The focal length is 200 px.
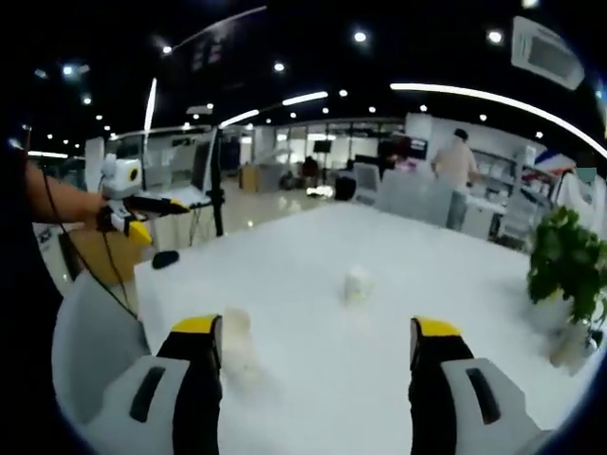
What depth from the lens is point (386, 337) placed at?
0.997ft

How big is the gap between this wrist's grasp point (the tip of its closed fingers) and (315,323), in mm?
244

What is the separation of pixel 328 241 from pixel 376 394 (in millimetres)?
541

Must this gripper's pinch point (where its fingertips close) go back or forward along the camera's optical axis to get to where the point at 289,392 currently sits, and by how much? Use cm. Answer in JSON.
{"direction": "forward", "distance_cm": 7.8}

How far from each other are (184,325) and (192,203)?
0.607m

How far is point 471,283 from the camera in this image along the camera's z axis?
43.7 cm

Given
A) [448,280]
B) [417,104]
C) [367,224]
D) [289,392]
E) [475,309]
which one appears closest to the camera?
[289,392]

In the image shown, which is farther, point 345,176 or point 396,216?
point 345,176

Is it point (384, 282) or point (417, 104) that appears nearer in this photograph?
point (384, 282)

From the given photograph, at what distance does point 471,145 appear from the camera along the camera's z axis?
328.9 centimetres

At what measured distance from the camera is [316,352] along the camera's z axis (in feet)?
0.918

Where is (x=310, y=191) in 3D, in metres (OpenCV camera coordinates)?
(-0.061, -1.094, 5.525)

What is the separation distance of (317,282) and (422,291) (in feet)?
0.867

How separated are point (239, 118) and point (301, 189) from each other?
10.687ft

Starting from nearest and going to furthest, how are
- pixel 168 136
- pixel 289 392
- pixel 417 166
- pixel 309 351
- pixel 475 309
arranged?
pixel 289 392, pixel 309 351, pixel 475 309, pixel 417 166, pixel 168 136

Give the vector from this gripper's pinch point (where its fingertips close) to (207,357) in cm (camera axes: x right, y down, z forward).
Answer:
(-5.8, 0.1, -6.2)

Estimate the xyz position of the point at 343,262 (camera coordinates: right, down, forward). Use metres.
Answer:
(0.089, 0.092, 0.568)

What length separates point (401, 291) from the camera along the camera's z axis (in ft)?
1.424

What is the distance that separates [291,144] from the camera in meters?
5.924

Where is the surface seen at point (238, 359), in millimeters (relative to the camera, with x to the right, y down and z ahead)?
(-106, 185, 229)

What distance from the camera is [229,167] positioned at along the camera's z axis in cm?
586.7

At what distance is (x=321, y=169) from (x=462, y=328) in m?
5.865

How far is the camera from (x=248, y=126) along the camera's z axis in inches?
239.65

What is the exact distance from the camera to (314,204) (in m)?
4.525

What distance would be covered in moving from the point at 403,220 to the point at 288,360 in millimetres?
937

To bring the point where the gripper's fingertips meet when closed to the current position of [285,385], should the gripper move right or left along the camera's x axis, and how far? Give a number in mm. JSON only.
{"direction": "left", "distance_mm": 50}

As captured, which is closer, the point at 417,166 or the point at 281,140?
the point at 417,166
